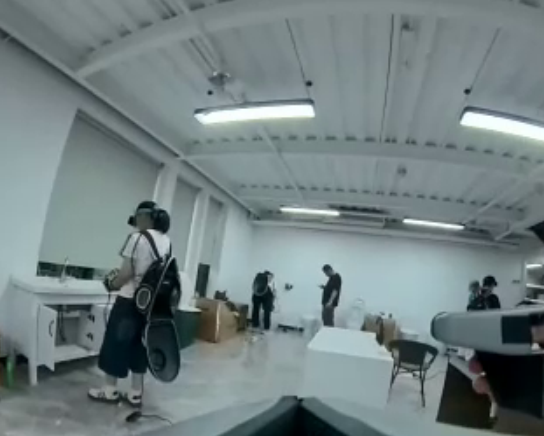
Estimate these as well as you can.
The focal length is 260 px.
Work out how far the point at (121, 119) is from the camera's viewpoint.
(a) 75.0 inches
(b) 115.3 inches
b
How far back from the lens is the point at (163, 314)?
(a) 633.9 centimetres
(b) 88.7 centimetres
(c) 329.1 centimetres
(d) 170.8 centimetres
d
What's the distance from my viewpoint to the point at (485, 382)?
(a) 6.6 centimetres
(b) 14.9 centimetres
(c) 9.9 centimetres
b
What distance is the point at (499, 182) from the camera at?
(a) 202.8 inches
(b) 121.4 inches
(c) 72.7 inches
b
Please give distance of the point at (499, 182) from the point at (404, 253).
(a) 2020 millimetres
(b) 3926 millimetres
a
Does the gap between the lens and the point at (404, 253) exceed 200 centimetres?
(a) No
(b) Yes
b
